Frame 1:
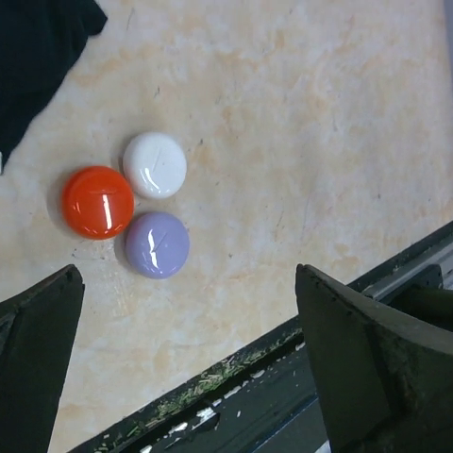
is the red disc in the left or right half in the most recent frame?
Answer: left
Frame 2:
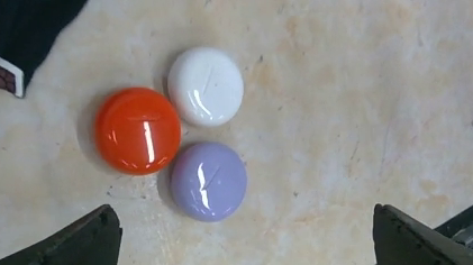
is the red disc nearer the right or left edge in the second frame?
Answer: left
